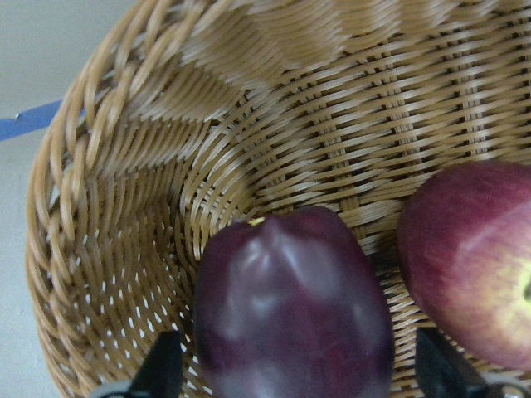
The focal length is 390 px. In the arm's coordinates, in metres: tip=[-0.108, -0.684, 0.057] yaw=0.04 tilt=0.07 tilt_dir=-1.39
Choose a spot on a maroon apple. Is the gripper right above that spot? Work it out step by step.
Maroon apple: pixel (292, 317)
Going straight down, the gripper lands at: (295, 337)
Error right in the image ≈ -0.002 m
Error up in the image ≈ 0.022 m
Image right, in the arm's axes = (cos(yaw), sin(yaw)) = (cos(0.04), sin(0.04)) = (0.999, 0.040)
Image up, in the arm's axes = (-sin(yaw), cos(yaw)) = (-0.040, 0.999)
Move = error right * image right + error up * image up = -0.002 * (0.999, 0.040) + 0.022 * (-0.040, 0.999) = (-0.003, 0.022) m
New position = tip + move = (-0.108, -0.684) + (-0.003, 0.022) = (-0.111, -0.662) m
Distance to move = sqrt((-0.003)^2 + 0.022^2) = 0.022 m
Lined up (within 0.02 m)? 0.022 >= 0.02, so no
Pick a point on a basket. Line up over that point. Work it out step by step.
Basket: pixel (212, 114)
Going straight down, the gripper lands at: (295, 337)
Error right in the image ≈ -0.033 m
Error up in the image ≈ 0.092 m
Image right, in the arm's axes = (cos(yaw), sin(yaw)) = (cos(0.04), sin(0.04)) = (0.999, 0.040)
Image up, in the arm's axes = (-sin(yaw), cos(yaw)) = (-0.040, 0.999)
Move = error right * image right + error up * image up = -0.033 * (0.999, 0.040) + 0.092 * (-0.040, 0.999) = (-0.037, 0.091) m
New position = tip + move = (-0.108, -0.684) + (-0.037, 0.091) = (-0.145, -0.593) m
Distance to move = sqrt((-0.037)^2 + 0.091^2) = 0.098 m
Lined up already (within 0.02 m)? 0.098 >= 0.02, so no
